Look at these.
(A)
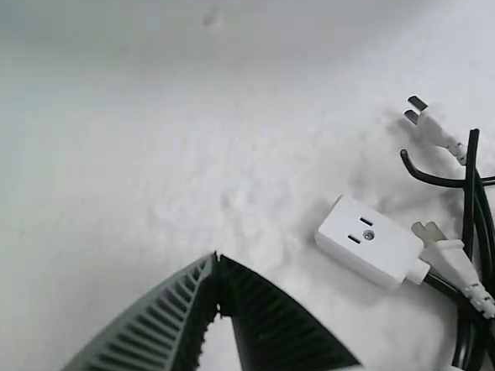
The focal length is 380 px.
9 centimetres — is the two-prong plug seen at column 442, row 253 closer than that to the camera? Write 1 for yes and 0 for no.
0

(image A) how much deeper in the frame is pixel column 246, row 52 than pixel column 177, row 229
~8.2 centimetres.

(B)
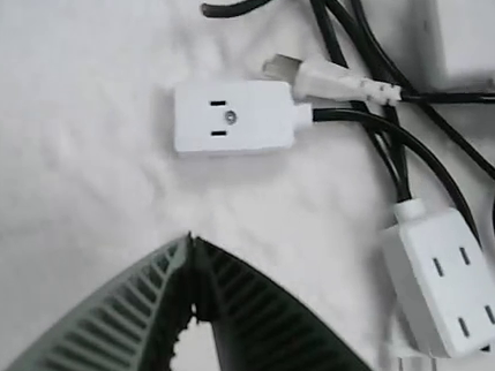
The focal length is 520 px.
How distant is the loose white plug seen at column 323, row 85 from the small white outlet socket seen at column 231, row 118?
~3.9 centimetres.

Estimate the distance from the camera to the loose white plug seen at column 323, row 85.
~20.2 centimetres.

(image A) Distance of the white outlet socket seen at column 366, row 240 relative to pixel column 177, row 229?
~11.5 centimetres.

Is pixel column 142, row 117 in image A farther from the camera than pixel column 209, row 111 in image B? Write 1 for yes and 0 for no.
1

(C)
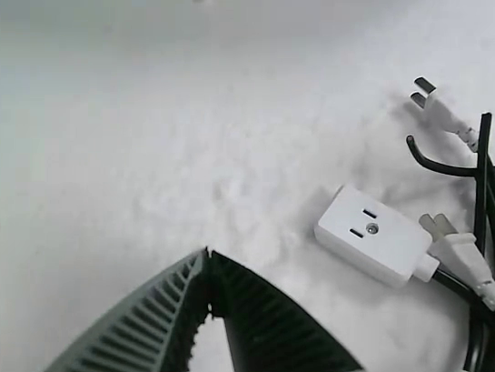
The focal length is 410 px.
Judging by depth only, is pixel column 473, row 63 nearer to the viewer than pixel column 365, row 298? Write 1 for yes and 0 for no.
0

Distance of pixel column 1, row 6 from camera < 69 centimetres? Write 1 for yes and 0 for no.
1

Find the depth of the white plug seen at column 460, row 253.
~18.9 centimetres.

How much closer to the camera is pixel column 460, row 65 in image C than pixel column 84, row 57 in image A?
9.5 centimetres.

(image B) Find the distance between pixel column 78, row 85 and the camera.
~24.4 centimetres.

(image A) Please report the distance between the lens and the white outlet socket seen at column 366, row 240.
~19.8 centimetres.

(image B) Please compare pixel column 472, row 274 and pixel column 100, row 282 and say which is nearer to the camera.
Pixel column 472, row 274.

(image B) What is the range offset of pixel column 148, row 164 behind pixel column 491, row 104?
~3.9 centimetres.

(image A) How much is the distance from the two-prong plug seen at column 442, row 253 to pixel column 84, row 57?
~34.1 centimetres.

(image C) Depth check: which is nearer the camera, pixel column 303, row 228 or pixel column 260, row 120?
Pixel column 303, row 228.

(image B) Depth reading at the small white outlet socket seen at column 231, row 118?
~21.1 centimetres.

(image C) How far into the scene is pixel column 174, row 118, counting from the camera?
~28.4 centimetres.

